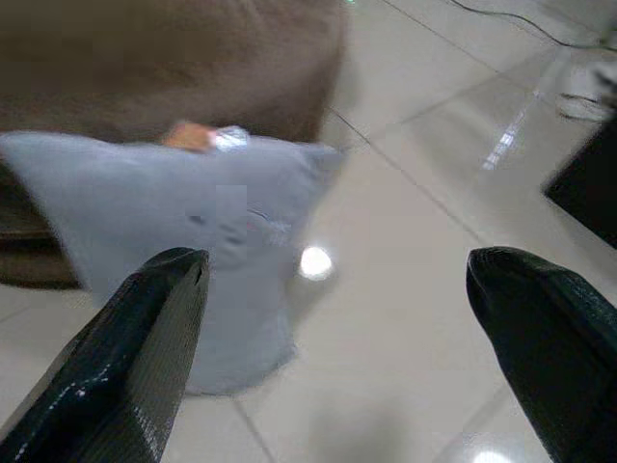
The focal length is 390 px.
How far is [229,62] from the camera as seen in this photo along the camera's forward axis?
43.4 cm

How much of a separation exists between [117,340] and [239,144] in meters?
0.314

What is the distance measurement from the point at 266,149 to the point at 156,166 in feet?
0.319

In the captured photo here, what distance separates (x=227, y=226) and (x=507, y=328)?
29.2 cm

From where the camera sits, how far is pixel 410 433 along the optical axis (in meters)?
0.582

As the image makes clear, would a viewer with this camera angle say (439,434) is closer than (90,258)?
No

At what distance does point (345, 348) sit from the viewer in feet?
2.095

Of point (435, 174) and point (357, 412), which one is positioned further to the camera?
point (435, 174)

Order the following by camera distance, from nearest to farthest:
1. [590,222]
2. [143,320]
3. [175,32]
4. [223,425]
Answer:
[143,320], [175,32], [223,425], [590,222]

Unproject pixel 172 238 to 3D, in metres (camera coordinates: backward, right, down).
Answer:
(-0.347, -0.118, 0.010)

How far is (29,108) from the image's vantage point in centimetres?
36.8

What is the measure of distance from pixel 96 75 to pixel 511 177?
0.850 metres

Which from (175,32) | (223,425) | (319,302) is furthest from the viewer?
(319,302)

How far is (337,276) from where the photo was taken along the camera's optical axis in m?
0.714

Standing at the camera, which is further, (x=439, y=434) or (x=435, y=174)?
(x=435, y=174)

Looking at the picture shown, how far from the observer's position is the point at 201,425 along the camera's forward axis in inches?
22.02

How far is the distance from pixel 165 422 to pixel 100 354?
26 mm

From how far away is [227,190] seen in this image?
1.140 ft

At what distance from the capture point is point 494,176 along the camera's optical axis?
2.931 feet

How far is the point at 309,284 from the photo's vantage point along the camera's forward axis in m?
0.699

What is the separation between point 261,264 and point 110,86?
0.755 ft

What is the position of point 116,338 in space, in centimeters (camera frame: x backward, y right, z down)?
(-6.1, -2.9, 1.7)

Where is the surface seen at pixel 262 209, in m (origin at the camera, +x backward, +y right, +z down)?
(-0.362, -0.039, -0.017)
